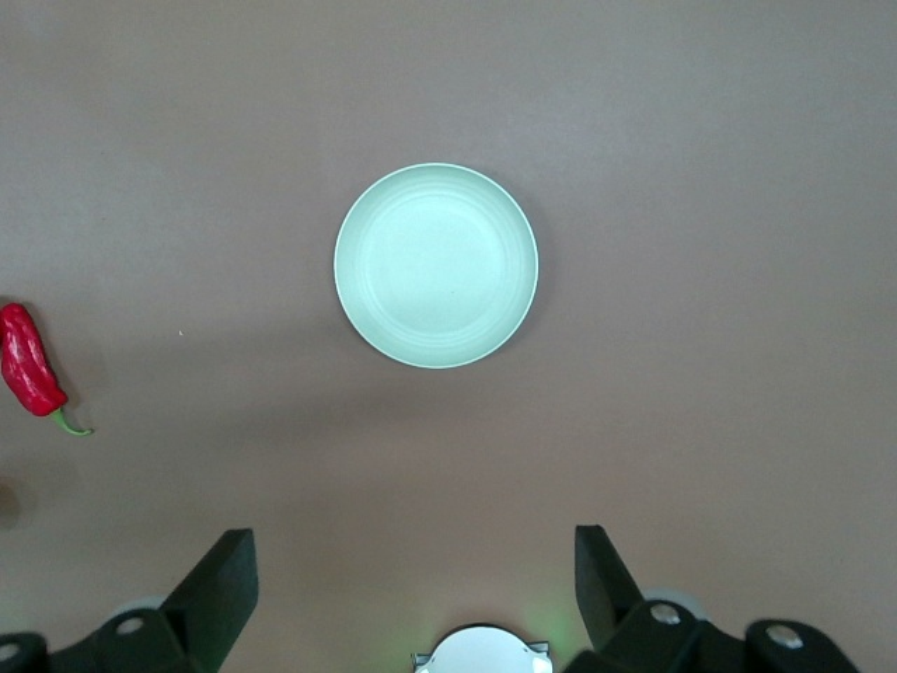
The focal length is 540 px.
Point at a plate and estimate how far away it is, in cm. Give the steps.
Position in the image: (437, 255)
Opposite edges: (435, 164), (435, 368)
Size in the image = 368 - 164 = 204 px
True size ≈ 22.3 cm
Distance = focal length * true size / size in the image = 540 * 22.3 / 204 = 59.0 cm
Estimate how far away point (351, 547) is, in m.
0.69
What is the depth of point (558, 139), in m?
0.58
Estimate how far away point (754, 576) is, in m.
0.68
